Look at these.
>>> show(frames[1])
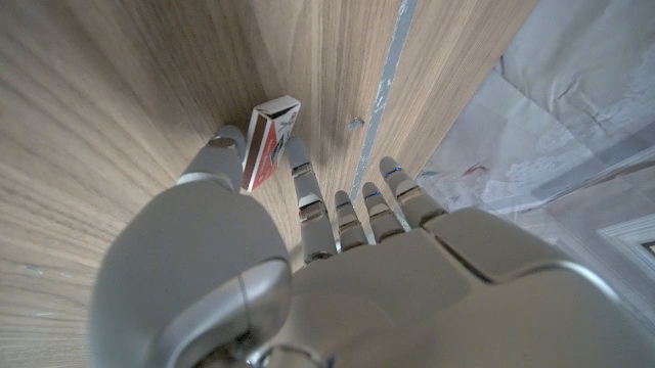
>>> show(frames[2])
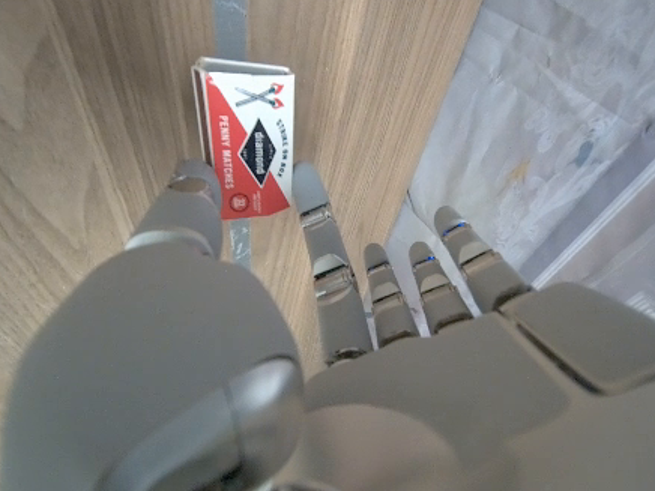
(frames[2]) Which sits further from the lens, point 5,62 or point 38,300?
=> Point 38,300 is deeper.
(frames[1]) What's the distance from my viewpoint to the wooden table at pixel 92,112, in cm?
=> Estimated at 9.3cm.
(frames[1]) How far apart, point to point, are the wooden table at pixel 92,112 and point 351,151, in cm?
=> Just about 21.0cm.
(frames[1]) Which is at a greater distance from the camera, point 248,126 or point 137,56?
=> That's point 248,126.
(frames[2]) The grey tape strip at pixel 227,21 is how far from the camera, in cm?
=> Roughly 18.2cm from the viewpoint.
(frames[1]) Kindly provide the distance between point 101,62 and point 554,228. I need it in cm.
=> Around 56.4cm, point to point.
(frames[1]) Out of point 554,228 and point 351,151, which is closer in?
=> Looks like point 351,151.
